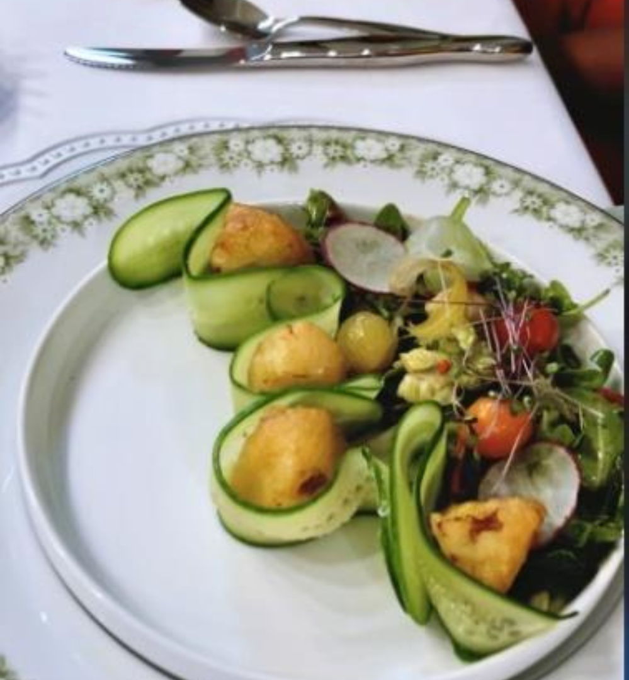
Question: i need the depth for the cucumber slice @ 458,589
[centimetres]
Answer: 57.9

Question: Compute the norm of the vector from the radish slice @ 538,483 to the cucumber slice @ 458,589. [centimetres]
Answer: 6.6

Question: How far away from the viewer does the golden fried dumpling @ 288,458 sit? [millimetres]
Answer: 605

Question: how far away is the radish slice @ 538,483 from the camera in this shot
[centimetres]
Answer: 62.6

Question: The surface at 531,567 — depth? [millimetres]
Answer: 609

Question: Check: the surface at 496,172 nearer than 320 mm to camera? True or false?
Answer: False.

